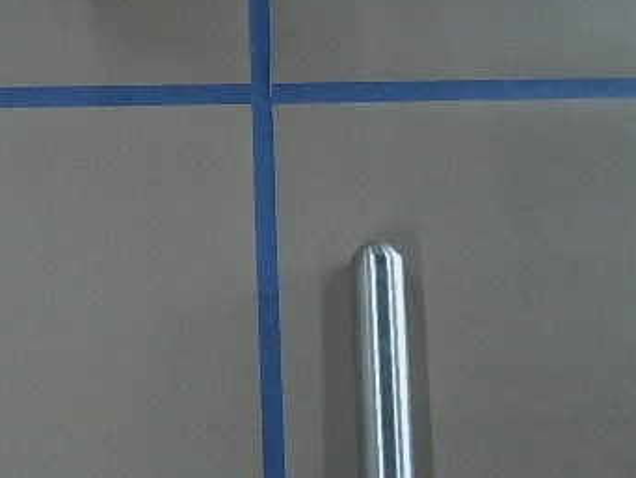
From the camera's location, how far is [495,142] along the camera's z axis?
0.425 m

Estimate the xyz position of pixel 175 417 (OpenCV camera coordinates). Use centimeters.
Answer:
(-6.4, 8.1, 38.5)

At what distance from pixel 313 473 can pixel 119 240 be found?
0.139 metres

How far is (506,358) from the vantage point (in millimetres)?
410

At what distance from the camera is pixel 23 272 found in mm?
386

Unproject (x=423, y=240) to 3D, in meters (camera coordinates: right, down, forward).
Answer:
(0.049, 0.001, 0.413)

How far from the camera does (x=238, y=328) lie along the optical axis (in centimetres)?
39.5

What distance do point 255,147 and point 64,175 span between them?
9.0 centimetres

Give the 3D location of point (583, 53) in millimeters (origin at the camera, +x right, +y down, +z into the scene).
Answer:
(127, -89, 438)

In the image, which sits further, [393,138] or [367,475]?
[393,138]

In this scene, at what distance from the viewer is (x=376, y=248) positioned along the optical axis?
393 millimetres

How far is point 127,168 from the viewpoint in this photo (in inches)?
15.72

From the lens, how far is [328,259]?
40.5 cm

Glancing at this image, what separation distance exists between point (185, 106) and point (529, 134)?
0.538 ft

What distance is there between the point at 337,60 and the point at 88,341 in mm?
177

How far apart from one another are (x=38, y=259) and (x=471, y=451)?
0.714ft

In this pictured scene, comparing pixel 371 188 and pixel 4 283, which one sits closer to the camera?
pixel 4 283

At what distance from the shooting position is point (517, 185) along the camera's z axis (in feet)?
1.388

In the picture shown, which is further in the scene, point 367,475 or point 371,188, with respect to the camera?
point 371,188

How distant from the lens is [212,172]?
404mm

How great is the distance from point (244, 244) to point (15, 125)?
0.120 meters
